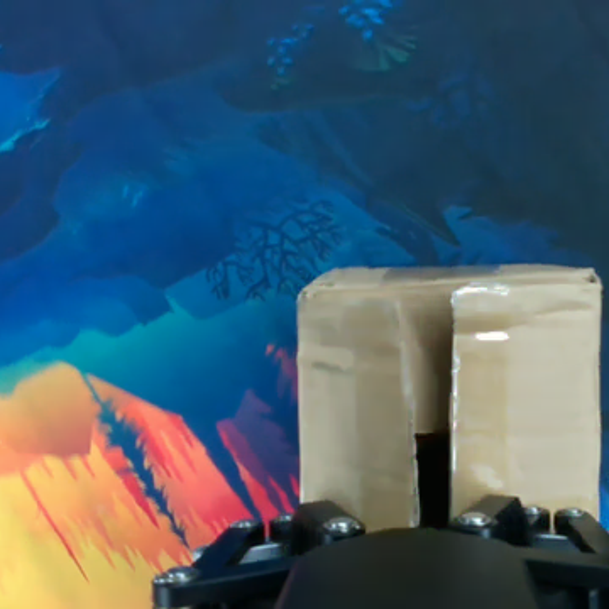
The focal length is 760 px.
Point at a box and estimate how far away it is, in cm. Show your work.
Position in the image: (396, 373)
Edges: (300, 401), (598, 395)
Apparent size = sqrt((598 - 300)^2 + (401 - 395)^2) = 298 px
Physical size: about 8.9 cm
Depth = focal length * physical size / apparent size = 760 * 8.9 / 298 = 22.7 cm
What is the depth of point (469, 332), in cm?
21.8
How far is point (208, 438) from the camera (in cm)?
42.0
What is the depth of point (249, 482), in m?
0.42
